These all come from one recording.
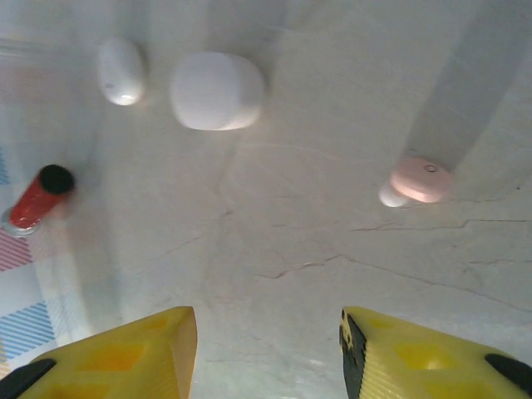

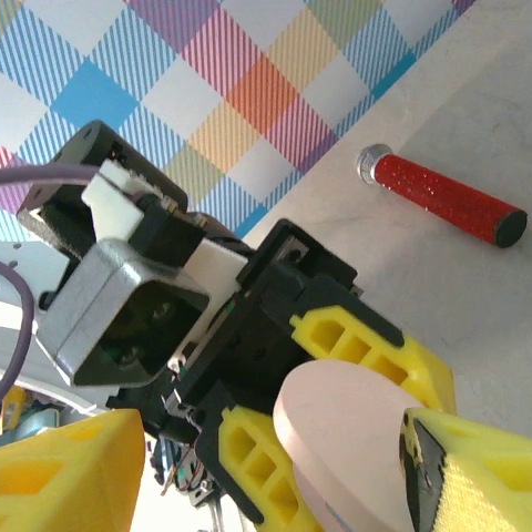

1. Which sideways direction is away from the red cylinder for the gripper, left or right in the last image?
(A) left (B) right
A
